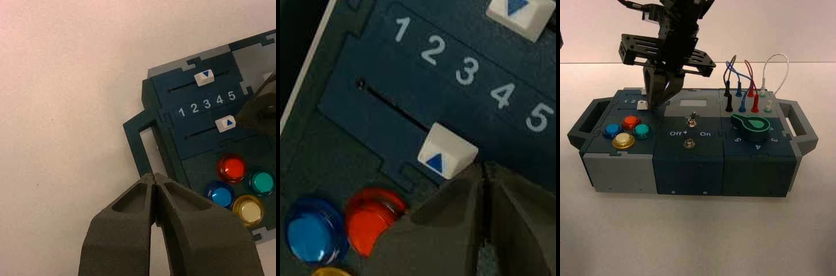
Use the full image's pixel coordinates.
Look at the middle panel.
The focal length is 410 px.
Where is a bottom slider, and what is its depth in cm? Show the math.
Position in the image: (447, 152)
Edges: (434, 171), (458, 135)
Size in the image = sqrt((458 - 434)^2 + (171 - 135)^2) = 43 px
True size: about 1.5 cm
Depth = focal length * true size / size in the image = 410 * 1.5 / 43 = 14.3 cm
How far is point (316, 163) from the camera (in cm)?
17.4
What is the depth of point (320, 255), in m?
0.172
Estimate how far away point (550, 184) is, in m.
0.141
